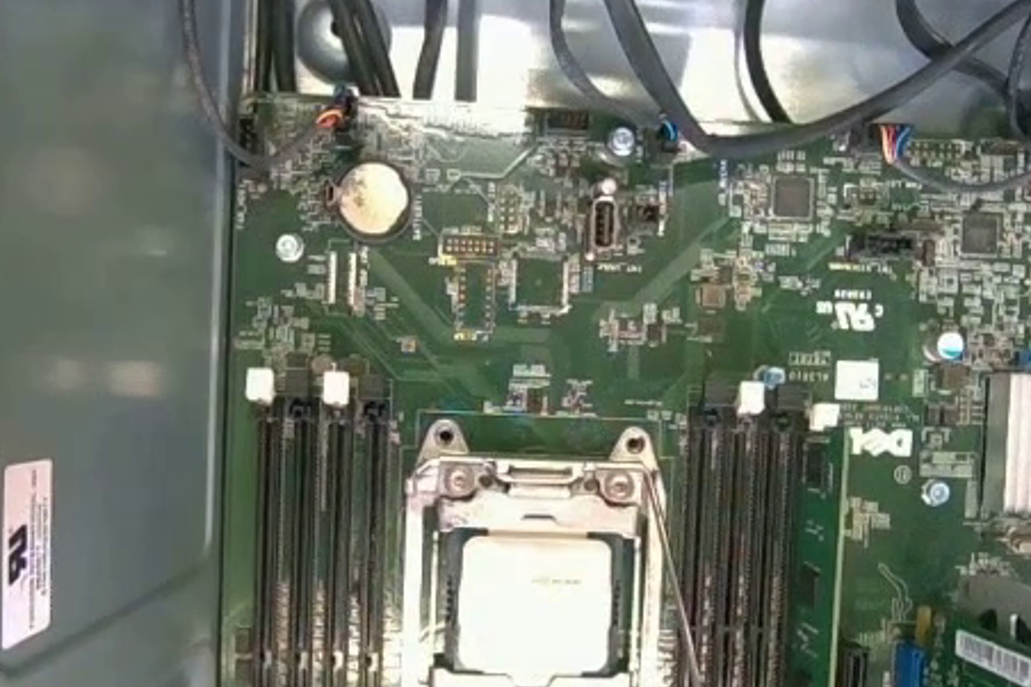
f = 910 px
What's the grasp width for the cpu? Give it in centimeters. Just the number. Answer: 4.5
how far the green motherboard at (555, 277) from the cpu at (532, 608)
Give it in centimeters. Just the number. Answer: 9.7
